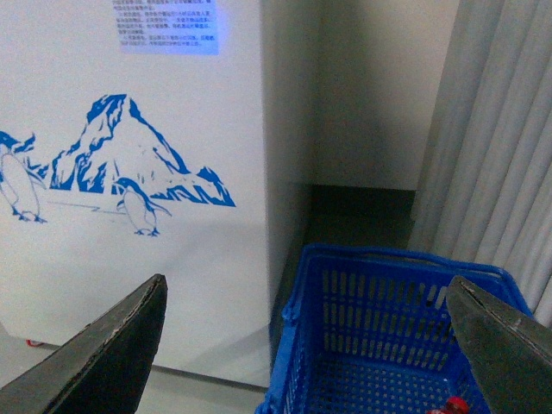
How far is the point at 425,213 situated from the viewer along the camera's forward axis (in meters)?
0.870

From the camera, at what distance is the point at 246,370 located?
545mm

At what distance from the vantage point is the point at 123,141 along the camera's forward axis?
366 millimetres

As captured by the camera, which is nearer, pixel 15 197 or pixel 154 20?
pixel 154 20

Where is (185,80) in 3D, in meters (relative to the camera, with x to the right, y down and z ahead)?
(-0.086, -0.124, 0.324)

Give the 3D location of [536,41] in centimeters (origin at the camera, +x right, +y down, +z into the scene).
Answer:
(32.5, -21.2, 42.7)

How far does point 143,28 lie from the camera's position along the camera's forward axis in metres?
0.305

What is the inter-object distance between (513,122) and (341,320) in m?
0.423

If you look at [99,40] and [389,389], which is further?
[389,389]

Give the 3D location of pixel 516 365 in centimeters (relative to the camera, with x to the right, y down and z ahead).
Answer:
(5.3, 3.4, 7.5)

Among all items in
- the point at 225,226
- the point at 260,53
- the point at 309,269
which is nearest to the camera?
the point at 260,53

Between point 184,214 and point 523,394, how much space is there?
0.367 m

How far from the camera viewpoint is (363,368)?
0.650 m

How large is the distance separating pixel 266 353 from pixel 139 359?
18.47 inches

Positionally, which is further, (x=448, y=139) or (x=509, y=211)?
(x=448, y=139)

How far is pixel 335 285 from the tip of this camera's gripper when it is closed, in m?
0.513

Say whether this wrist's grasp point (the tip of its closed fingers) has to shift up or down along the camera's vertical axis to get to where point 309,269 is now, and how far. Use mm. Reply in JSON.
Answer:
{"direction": "down", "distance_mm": 70}

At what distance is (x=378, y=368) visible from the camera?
0.650m

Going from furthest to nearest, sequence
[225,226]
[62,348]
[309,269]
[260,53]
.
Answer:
1. [309,269]
2. [225,226]
3. [260,53]
4. [62,348]

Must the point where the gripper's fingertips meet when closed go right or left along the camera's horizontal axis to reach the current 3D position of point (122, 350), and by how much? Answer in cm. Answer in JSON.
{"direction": "left", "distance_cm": 4.2}

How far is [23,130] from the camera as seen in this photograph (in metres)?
0.380

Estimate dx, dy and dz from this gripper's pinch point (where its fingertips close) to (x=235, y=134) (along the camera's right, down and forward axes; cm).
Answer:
(-4.9, -9.9, 24.3)

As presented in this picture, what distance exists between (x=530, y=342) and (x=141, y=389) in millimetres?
91

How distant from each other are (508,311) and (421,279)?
1.579ft

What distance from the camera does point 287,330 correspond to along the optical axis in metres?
0.433

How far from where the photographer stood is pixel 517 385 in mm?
75

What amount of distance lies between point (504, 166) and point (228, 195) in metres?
0.400
